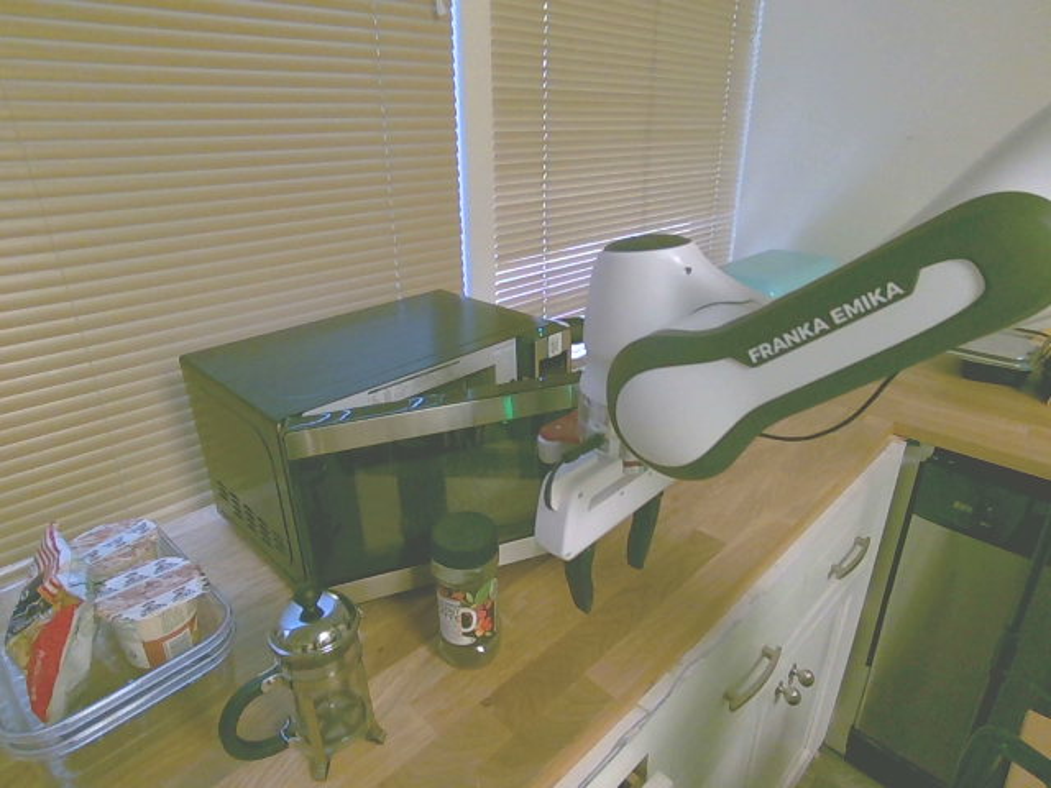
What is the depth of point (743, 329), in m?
0.375
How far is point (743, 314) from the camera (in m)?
0.455
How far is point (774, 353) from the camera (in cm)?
36.5
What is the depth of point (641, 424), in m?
0.414
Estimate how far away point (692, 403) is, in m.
0.392
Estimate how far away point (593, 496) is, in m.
0.552
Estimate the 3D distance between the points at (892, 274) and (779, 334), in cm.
6.1
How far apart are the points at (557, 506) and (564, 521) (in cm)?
1.3
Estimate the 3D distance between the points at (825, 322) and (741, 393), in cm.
6.0
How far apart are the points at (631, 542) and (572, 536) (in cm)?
16.2
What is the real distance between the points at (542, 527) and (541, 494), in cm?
2.9
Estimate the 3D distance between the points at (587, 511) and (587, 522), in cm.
1.2
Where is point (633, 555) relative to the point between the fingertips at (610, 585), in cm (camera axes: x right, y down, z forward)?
2.7, -2.5, 2.1
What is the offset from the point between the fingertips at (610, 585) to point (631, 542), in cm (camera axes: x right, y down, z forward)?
2.4, -3.9, 1.7
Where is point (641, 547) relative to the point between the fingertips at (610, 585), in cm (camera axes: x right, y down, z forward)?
3.3, -3.6, 0.9
